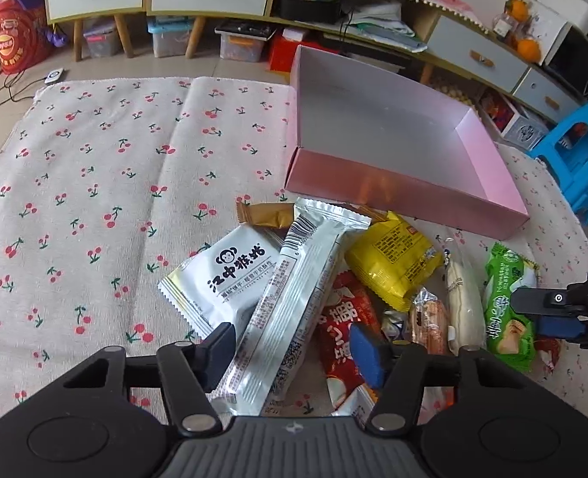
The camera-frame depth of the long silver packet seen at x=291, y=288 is 6.5 inches.
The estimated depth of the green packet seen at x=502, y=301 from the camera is 8.0 inches.
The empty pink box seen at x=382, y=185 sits 9.5 inches from the camera.
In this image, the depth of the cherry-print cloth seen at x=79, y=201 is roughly 8.1 inches.
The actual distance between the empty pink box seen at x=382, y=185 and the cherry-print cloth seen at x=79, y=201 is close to 9.3 inches.
